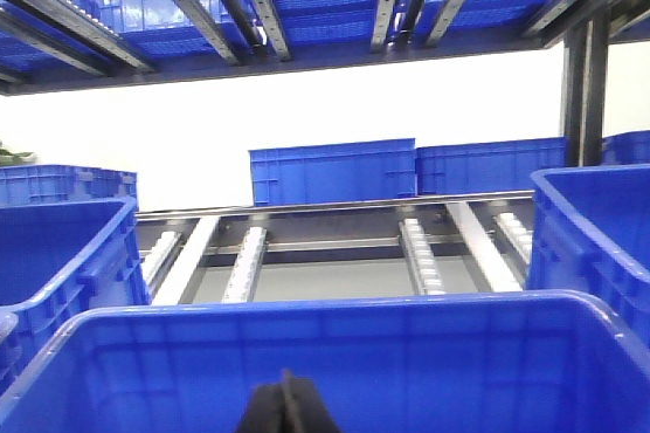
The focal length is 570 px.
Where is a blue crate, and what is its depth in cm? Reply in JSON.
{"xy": [354, 170], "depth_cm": 150.6}
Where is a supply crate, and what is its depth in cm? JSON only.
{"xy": [592, 228], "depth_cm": 57.3}
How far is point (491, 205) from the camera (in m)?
1.119
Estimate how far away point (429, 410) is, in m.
0.508
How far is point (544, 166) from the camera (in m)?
1.775
